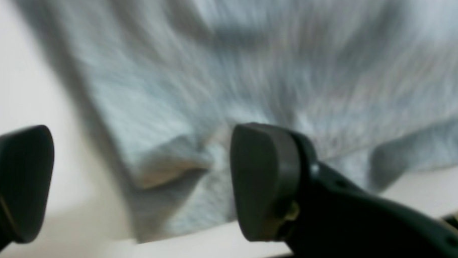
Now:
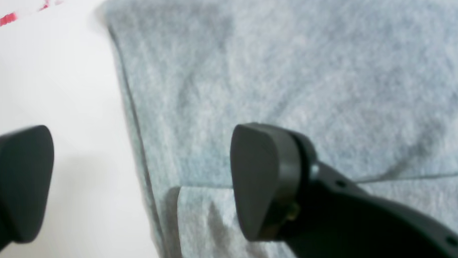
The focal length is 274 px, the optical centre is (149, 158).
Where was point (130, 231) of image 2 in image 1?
[28, 74]
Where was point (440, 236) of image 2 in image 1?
on the gripper
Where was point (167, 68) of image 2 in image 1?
out of view
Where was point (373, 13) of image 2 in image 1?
out of view
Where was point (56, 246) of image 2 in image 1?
out of view
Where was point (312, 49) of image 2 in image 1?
out of view
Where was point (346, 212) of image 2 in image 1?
on the gripper
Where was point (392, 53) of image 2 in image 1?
out of view
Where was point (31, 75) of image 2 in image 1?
out of view
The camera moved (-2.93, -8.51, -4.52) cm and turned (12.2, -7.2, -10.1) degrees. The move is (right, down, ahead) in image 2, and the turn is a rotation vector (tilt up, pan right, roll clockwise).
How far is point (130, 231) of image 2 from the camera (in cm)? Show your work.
Match in image 1: (28, 74)
Lens distortion: small
Corrected for the turn = (28, 74) rotated by (-12.2, 7.2, 10.1) degrees = (82, 122)
Disparity in y = 122 - 231 = -109 px
Pixels from centre = 122 - 158 = -36 px
Depth = (focal length · move down - pixels from centre · move ahead) / disparity = (274 · (-8.51) - (-36) · (-4.52)) / (-109) = (-2331.74 - 162.72) / (-109) = -2494.46 / (-109) = 22.9 cm
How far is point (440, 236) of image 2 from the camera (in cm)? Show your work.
Match in image 1: it moves with the camera, so can't triangulate
Estimated depth ≈ 4.8 cm
